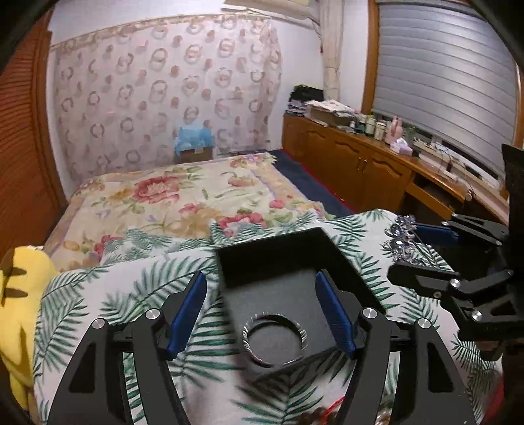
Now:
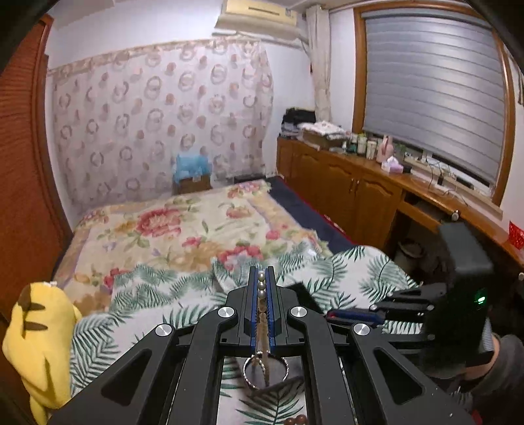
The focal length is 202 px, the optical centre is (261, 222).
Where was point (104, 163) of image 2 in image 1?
[105, 134]
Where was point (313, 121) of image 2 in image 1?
[321, 99]
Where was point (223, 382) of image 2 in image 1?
[213, 359]
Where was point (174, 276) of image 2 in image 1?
[168, 242]
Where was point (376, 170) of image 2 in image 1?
[385, 149]
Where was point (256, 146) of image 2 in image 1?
[262, 122]
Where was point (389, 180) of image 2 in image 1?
[398, 161]
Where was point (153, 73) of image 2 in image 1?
[159, 45]
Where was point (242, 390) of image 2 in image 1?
[240, 373]
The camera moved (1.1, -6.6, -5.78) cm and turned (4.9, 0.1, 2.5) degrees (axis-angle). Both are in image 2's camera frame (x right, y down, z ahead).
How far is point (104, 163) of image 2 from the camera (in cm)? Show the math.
Same point in image 1: (105, 134)
Lens distortion: too large to triangulate
Depth by eye ≈ 143.0 cm
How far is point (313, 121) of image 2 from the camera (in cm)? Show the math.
Same point in image 1: (321, 99)
Lens distortion: too large to triangulate
Depth by eye ≈ 190.2 cm
